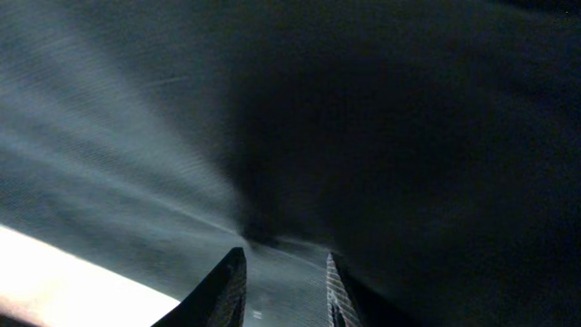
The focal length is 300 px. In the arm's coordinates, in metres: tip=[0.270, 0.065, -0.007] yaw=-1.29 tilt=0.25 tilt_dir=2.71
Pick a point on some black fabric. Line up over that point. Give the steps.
Black fabric: at (351, 127)
Where the gripper would land: (292, 245)
Offset right in the picture ≈ 0.015 m
Offset up in the picture ≈ 0.048 m
Picture right, in the arm's axes = (cos(yaw), sin(yaw)) = (cos(-1.29), sin(-1.29)) = (0.277, -0.961)
Picture up, in the arm's axes = (-sin(yaw), cos(yaw)) = (0.961, 0.277)
Move = offset right * picture right + offset up * picture up = 0.015 * (0.277, -0.961) + 0.048 * (0.961, 0.277) = (0.050, -0.001) m
Target = tip + move = (0.270, 0.065) + (0.050, -0.001) = (0.320, 0.064) m
Length of the move = sqrt(0.050^2 + (-0.001)^2) = 0.050 m
Already lined up (within 0.02 m)? 0.050 >= 0.02, so no
